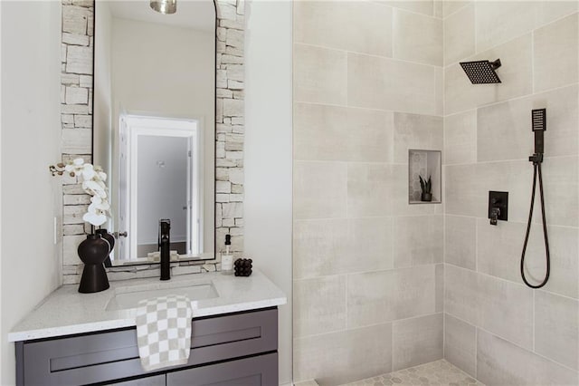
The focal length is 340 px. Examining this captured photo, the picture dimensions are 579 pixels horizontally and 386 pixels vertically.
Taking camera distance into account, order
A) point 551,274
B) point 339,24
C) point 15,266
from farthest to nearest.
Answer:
point 339,24
point 551,274
point 15,266

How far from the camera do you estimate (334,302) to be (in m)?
2.05

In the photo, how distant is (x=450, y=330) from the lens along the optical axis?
7.53 feet

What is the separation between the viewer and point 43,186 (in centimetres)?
137

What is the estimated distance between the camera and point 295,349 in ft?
6.45

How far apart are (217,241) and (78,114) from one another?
0.89 metres

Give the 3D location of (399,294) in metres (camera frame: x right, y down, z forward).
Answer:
(0.71, 0.65, 2.22)

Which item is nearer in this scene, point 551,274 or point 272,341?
point 272,341

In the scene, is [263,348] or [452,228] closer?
[263,348]

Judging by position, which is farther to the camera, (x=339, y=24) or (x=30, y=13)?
(x=339, y=24)

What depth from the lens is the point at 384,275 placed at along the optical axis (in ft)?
7.13

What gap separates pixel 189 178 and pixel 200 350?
2.75 ft

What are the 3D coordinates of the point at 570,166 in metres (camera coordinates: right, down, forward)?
(1.32, -0.13, 1.62)

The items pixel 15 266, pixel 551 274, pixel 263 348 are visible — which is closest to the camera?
pixel 15 266

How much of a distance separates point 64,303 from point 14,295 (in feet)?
0.72

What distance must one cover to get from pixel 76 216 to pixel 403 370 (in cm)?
211

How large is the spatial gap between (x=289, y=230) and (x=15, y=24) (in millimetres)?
1447

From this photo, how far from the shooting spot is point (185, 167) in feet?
5.79

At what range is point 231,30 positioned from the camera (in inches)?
72.8

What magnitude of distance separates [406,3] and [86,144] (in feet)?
6.82

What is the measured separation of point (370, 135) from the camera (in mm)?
2135

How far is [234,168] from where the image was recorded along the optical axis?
6.07ft

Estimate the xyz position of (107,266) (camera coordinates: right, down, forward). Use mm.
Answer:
(-876, 354, 1654)
